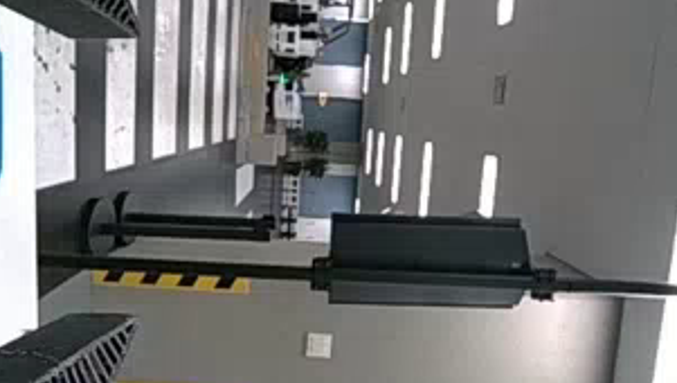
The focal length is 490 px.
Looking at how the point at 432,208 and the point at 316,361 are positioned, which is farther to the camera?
the point at 432,208

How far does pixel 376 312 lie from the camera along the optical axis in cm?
250.3

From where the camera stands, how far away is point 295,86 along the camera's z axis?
965.5 cm

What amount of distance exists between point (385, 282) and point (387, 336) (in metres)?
0.93

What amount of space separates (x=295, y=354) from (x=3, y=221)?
2161 mm

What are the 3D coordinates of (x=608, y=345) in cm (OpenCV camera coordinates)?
(139.2, 79.7, 259.4)

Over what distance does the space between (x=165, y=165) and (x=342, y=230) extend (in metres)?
2.21

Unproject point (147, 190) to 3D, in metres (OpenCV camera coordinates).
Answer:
(-1.264, -0.008, 3.155)

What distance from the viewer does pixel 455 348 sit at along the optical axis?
2554 mm

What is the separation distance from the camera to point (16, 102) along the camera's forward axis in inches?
20.40

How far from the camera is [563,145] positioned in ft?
10.61

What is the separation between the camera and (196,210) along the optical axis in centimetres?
455.8

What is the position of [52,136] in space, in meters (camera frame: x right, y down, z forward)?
(-1.193, -0.230, 1.960)

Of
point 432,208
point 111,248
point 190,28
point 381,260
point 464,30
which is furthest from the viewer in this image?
point 432,208

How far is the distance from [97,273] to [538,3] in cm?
355.8

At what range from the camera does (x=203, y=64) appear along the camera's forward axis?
14.465 ft

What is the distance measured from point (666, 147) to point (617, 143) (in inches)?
14.70

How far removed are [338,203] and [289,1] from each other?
4577mm

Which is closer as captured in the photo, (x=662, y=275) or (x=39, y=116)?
(x=39, y=116)

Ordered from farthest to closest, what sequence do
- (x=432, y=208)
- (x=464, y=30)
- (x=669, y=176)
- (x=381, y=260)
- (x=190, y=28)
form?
(x=432, y=208)
(x=464, y=30)
(x=190, y=28)
(x=669, y=176)
(x=381, y=260)

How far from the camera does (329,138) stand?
1117.1 cm

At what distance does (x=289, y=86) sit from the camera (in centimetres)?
956.0

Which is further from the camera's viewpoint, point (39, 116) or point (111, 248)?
point (111, 248)
